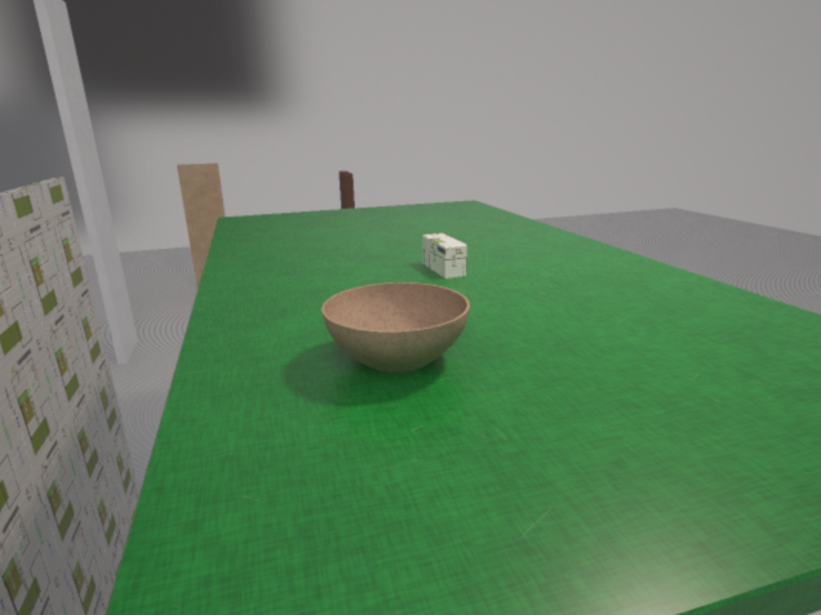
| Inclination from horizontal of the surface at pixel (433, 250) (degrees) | 89 |
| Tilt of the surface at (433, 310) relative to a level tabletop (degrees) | 61 |
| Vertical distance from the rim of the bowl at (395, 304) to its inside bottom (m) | 0.052 |
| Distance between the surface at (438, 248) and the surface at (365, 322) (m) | 0.257 |
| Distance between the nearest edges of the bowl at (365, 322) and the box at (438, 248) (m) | 0.199 |
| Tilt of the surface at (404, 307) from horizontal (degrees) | 60 |
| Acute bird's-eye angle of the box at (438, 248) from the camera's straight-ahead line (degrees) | 20 |
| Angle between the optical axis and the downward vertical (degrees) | 70 |
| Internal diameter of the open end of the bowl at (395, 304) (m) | 0.129 |
